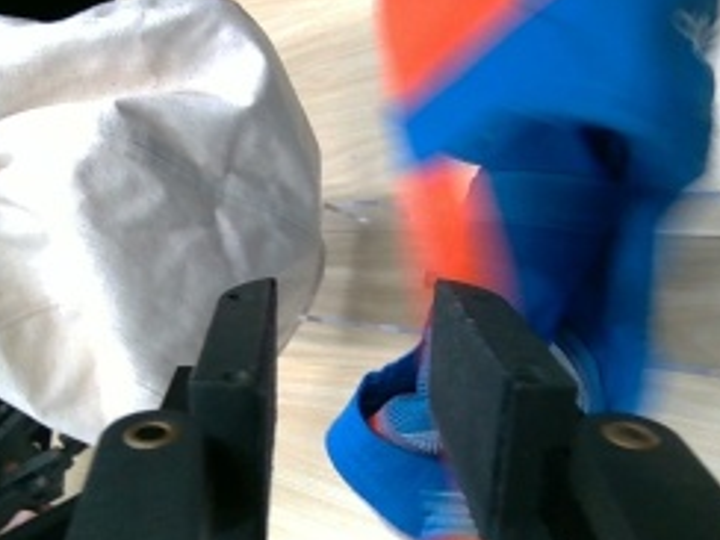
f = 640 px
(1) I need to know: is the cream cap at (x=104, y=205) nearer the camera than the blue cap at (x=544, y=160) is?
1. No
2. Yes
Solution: 1.
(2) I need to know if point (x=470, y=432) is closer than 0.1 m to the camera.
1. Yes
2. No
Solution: 1.
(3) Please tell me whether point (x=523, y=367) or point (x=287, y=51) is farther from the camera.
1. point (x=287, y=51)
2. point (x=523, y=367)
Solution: 1.
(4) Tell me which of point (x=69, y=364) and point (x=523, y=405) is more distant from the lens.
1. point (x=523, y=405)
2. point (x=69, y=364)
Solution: 2.
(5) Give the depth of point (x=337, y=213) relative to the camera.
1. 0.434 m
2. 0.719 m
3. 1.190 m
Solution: 1.
